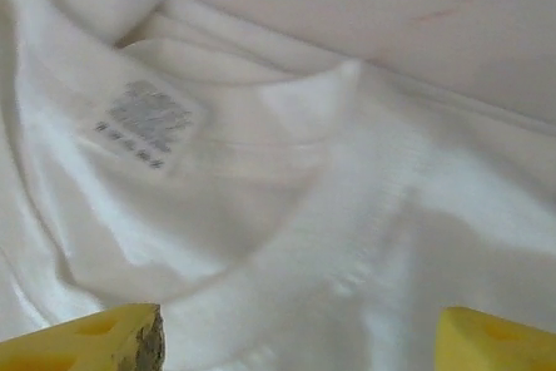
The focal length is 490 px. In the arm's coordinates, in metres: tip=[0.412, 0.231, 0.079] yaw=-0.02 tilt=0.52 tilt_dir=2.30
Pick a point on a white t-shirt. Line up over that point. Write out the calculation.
White t-shirt: pixel (274, 188)
Going straight down, the gripper lands at: (374, 242)
Offset right in the picture ~ -0.028 m
Offset up in the picture ~ 0.017 m
Picture right, in the arm's axes = (cos(yaw), sin(yaw)) = (cos(-0.02), sin(-0.02)) = (1.000, -0.020)
Picture up, in the arm's axes = (-sin(yaw), cos(yaw)) = (0.020, 1.000)
Move = offset right * picture right + offset up * picture up = -0.028 * (1.000, -0.020) + 0.017 * (0.020, 1.000) = (-0.028, 0.018) m
Target = tip + move = (0.412, 0.231) + (-0.028, 0.018) = (0.384, 0.249) m
Distance to move = sqrt((-0.028)**2 + 0.018**2) = 0.033 m
Lined up already (within 0.02 m)? 0.033 >= 0.02, so no
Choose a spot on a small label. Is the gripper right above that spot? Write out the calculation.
Small label: pixel (149, 120)
Going straight down, the gripper lands at: (374, 242)
Offset right in the picture ~ -0.066 m
Offset up in the picture ~ 0.038 m
Picture right, in the arm's axes = (cos(yaw), sin(yaw)) = (cos(-0.02), sin(-0.02)) = (1.000, -0.020)
Picture up, in the arm's axes = (-sin(yaw), cos(yaw)) = (0.020, 1.000)
Move = offset right * picture right + offset up * picture up = -0.066 * (1.000, -0.020) + 0.038 * (0.020, 1.000) = (-0.065, 0.039) m
Target = tip + move = (0.412, 0.231) + (-0.065, 0.039) = (0.347, 0.270) m
Distance to move = sqrt((-0.065)**2 + 0.039**2) = 0.076 m
Lined up (within 0.02 m)? 0.076 >= 0.02, so no
